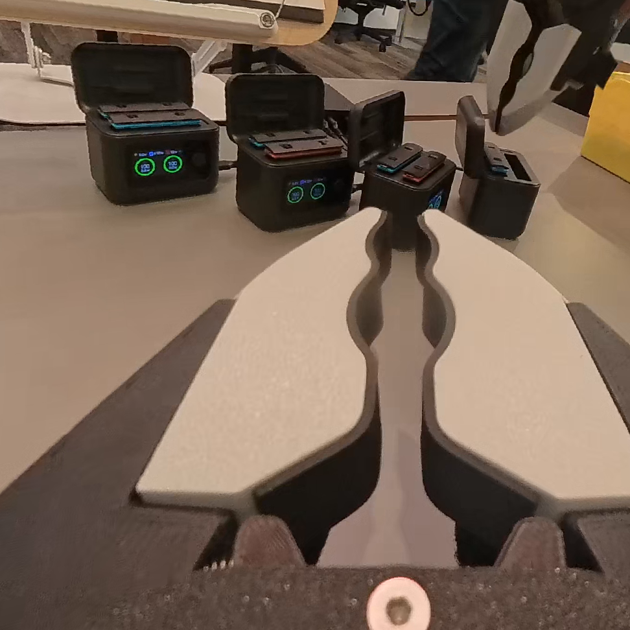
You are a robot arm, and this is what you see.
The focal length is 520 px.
- Can you tell how far the spot at (479, 43) is from the camera? [millimeters] Leave out the unit.
= 1592
- What's the range from the camera to the spot at (308, 404)? [millimeters] Leave out the unit.
= 78
- How far apart are the spot at (586, 481) and the spot at (479, 43) in real space, point to point? [millimeters] Leave out the unit.
= 1873
- what is distance between the spot at (450, 227) and the spot at (425, 619)
[millimeters] Leave out the unit.
= 80
